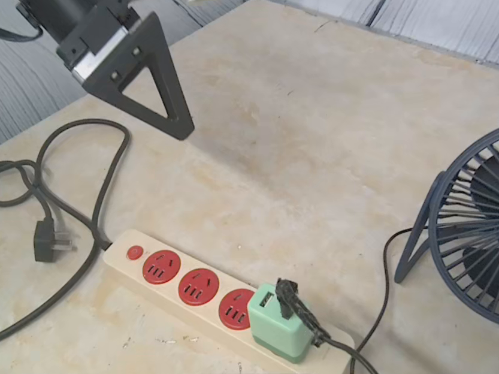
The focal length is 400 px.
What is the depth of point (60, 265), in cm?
42.9
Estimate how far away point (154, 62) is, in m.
0.284
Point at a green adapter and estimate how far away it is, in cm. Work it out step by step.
Pixel: (281, 332)
Endpoints: (252, 297), (302, 359)
Size in pixels = sqrt((302 - 252)**2 + (359 - 297)**2) = 80 px
Physical size ~ 5.5 cm
Distance = focal length * physical size / size in pixels = 400 * 5.5 / 80 = 27.5 cm
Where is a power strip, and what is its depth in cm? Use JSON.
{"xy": [169, 277], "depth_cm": 35.5}
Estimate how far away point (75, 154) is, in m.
0.545
